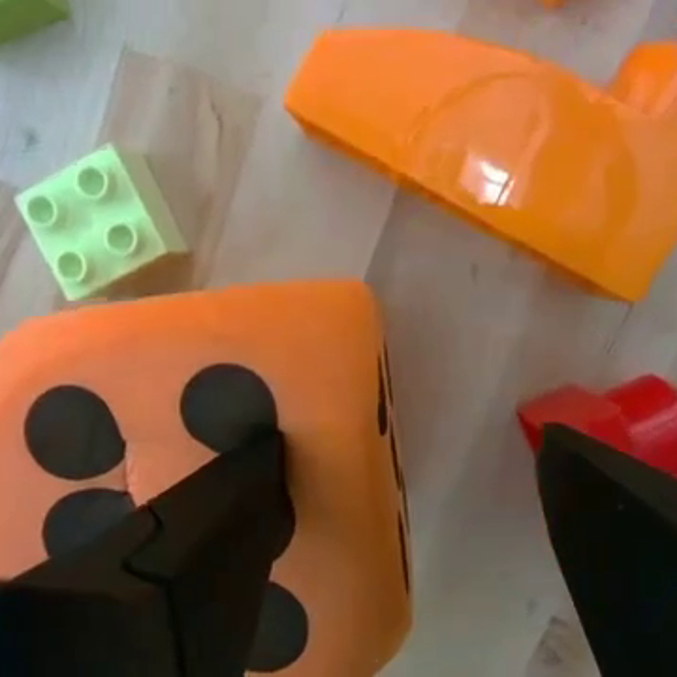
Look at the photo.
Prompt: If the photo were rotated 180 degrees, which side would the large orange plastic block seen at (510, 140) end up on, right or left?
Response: Left

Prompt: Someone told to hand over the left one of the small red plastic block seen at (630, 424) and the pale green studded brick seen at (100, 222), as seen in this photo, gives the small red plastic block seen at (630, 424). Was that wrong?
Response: Yes

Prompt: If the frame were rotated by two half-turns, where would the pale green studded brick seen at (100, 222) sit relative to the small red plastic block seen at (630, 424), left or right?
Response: Left

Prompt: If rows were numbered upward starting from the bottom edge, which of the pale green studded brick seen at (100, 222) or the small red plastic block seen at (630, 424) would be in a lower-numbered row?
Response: The small red plastic block

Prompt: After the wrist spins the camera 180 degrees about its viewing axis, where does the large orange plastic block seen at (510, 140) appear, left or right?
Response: Left

